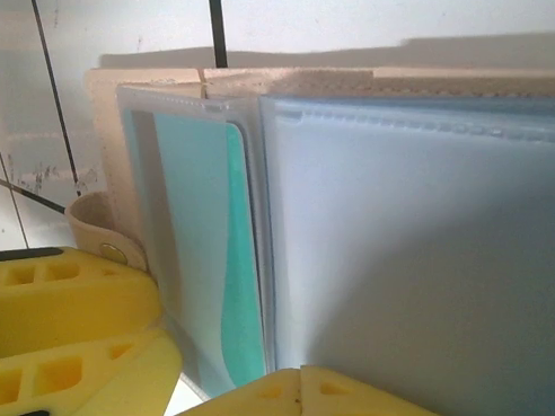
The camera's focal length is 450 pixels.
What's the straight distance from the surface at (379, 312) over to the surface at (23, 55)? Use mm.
177 millimeters
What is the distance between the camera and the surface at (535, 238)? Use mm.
54 millimeters
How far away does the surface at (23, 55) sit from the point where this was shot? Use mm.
181 millimeters
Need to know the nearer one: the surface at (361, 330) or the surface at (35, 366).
the surface at (361, 330)
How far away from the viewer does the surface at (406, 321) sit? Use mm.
71 millimeters
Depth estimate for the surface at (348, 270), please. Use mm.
77 millimeters
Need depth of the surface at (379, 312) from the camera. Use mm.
75 millimeters
